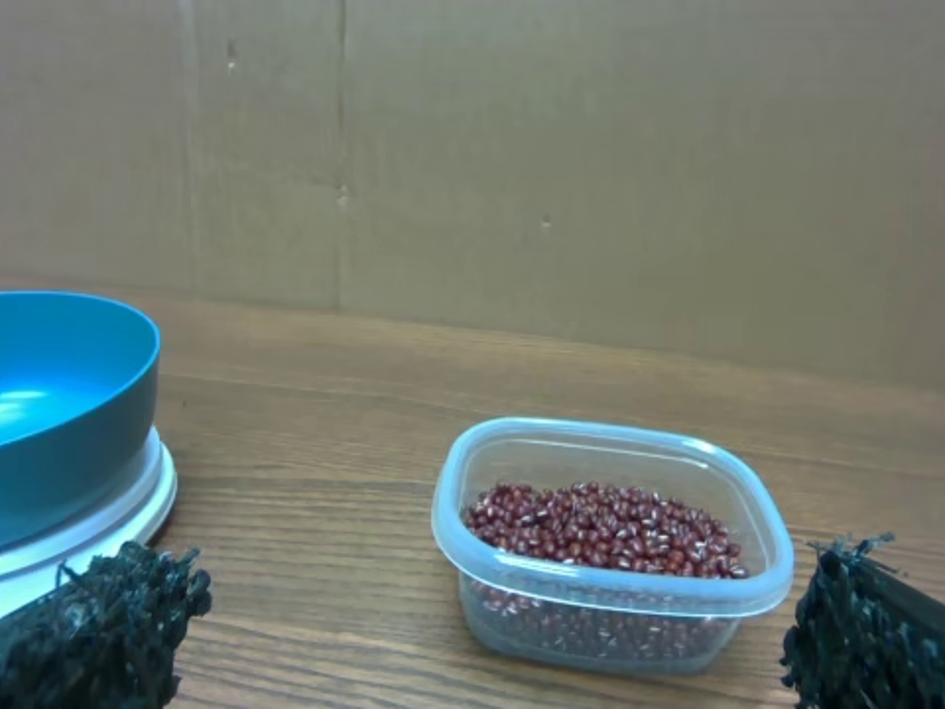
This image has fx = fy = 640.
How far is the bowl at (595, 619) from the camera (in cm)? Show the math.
Actual size ≈ 14.7 cm
Edges: (434, 526), (792, 571)
Apparent size = sqrt((792 - 434)^2 + (571 - 526)^2) = 361 px
Distance from the camera = focal length * actual size / apparent size = 640 * 14.7 / 361 = 26.1 cm
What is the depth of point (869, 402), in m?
0.571
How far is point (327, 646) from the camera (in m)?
0.288
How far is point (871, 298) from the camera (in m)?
0.589
